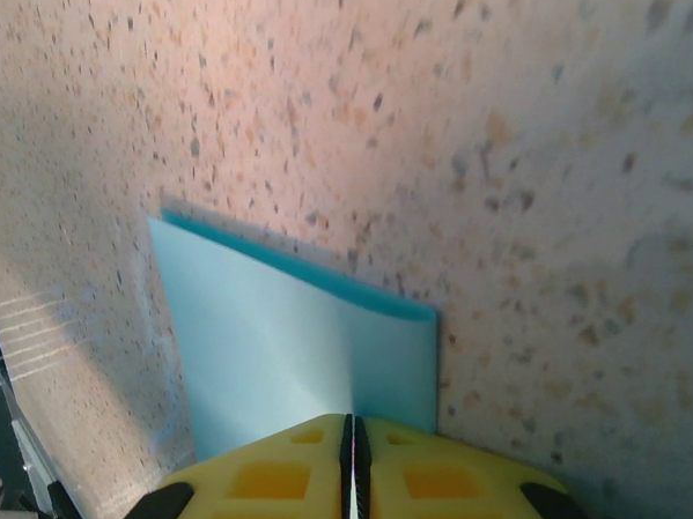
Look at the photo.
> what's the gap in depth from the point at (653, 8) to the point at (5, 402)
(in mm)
517
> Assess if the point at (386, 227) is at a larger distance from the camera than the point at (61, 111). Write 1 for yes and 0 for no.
0
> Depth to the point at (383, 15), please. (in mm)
66
